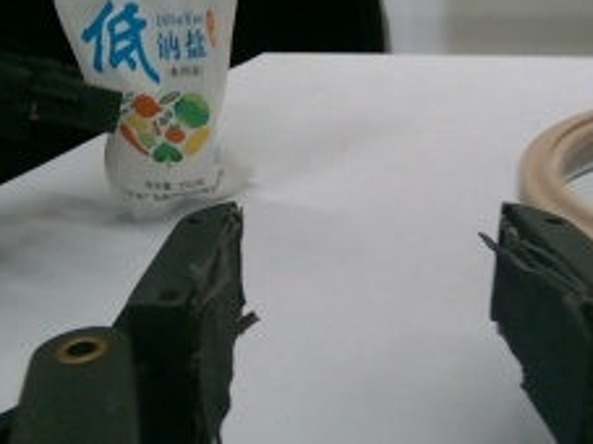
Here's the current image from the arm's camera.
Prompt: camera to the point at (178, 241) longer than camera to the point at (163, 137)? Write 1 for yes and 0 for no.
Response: 0

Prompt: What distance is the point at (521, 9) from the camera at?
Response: about 157.7 centimetres

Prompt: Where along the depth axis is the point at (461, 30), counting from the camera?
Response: about 168.7 centimetres

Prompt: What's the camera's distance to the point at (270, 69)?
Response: about 58.5 centimetres

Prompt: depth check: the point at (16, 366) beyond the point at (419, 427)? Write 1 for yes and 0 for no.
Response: 1

